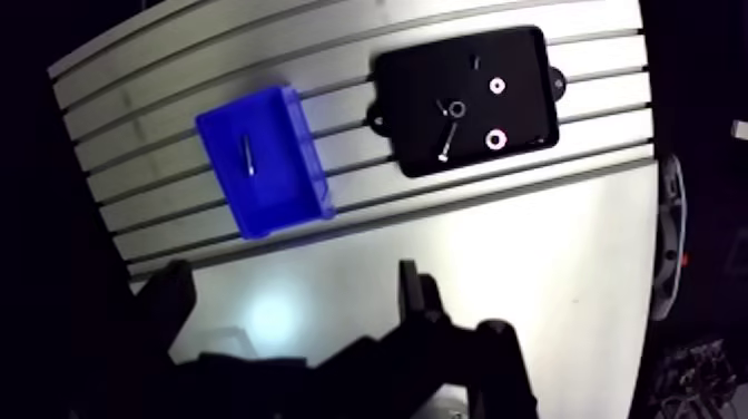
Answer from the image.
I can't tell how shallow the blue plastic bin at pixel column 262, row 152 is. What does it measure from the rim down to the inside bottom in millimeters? 74 millimetres
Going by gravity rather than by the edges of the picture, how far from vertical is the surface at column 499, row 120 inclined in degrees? 88 degrees
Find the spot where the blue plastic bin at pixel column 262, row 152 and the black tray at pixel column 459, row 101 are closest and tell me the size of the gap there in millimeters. 65 millimetres
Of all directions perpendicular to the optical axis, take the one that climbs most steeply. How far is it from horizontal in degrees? 20 degrees
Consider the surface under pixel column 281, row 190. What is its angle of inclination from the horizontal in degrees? 1 degree
